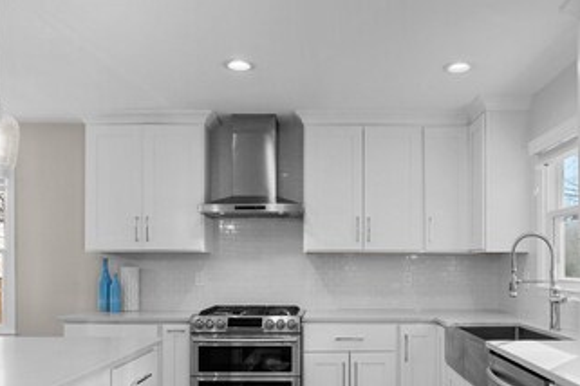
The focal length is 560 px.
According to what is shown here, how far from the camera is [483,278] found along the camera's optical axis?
4.44 meters

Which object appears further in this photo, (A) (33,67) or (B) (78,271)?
(B) (78,271)

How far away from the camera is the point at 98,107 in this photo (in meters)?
4.33

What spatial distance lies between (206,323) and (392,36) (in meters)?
2.25

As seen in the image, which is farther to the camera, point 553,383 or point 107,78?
point 107,78

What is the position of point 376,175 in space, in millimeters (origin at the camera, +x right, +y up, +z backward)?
(666, 118, -4264)

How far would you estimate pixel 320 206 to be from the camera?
4.27 metres

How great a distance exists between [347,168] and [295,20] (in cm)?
168

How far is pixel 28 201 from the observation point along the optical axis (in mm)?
4788

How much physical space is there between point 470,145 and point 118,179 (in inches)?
106

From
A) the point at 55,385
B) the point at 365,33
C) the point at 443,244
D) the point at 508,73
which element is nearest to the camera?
the point at 55,385

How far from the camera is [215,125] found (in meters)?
4.68

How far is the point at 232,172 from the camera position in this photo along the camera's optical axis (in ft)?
14.6

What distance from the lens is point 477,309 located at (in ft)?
14.4

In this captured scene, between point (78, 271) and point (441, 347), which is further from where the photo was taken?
point (78, 271)

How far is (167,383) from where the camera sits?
397cm

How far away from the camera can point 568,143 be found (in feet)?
10.9

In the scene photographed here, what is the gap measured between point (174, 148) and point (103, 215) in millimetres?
743

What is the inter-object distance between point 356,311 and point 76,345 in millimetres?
2462

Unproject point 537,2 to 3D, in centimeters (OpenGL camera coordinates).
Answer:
(110, 83, -253)

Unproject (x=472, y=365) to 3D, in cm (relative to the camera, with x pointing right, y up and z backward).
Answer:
(99, -94, -289)

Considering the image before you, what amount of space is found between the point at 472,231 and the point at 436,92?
106 cm

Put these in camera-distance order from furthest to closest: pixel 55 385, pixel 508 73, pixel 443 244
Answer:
pixel 443 244, pixel 508 73, pixel 55 385
